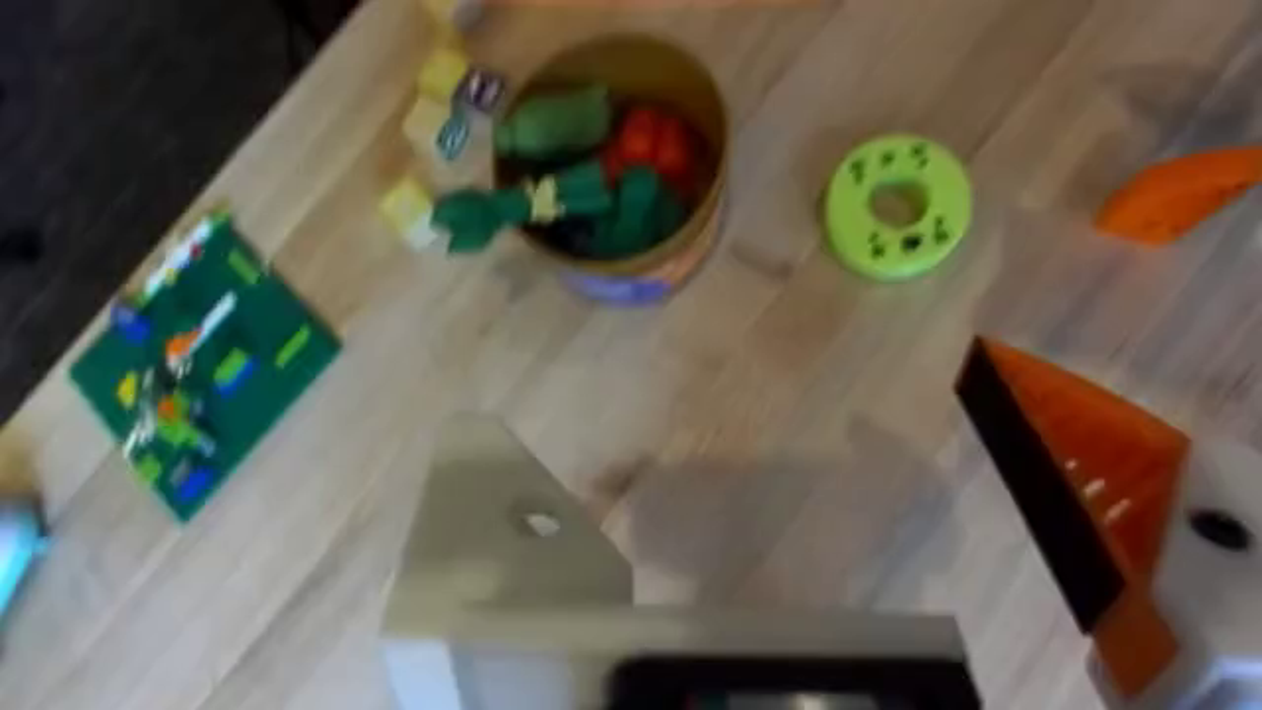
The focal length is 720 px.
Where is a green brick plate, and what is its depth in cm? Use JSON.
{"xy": [198, 365], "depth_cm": 52.7}
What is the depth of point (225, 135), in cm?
170.9
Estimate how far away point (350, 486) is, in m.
0.489
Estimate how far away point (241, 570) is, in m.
0.485
